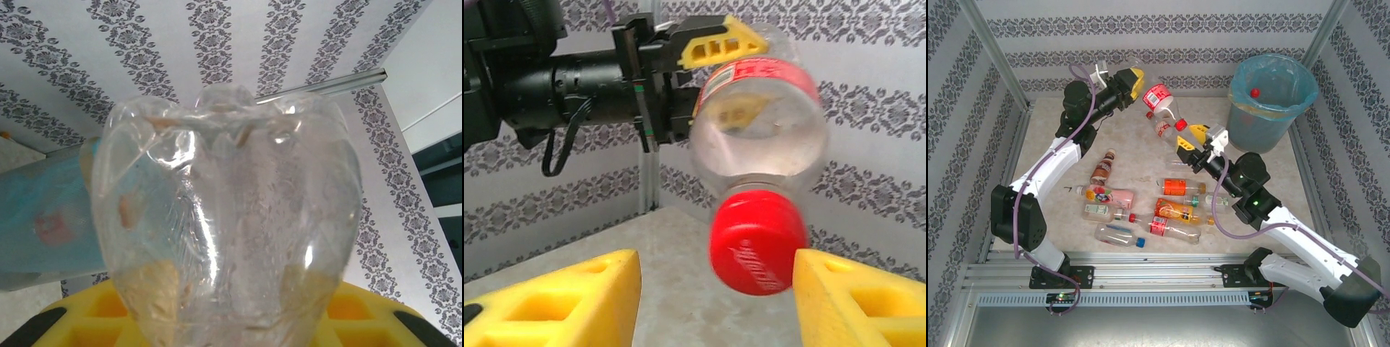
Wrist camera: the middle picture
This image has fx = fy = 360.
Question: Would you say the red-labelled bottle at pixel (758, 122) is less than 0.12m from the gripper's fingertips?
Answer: yes

